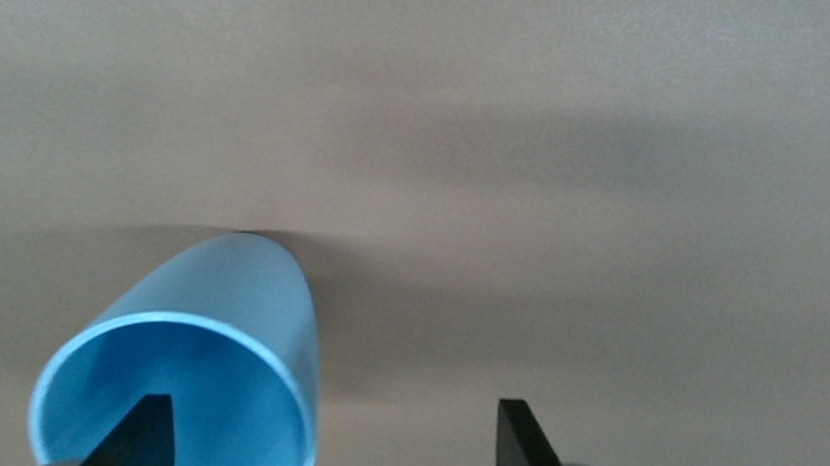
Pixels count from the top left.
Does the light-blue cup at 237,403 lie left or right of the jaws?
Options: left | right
left
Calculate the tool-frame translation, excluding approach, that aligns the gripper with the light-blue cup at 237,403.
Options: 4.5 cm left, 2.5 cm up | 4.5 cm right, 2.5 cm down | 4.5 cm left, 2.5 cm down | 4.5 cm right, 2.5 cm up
4.5 cm left, 2.5 cm down
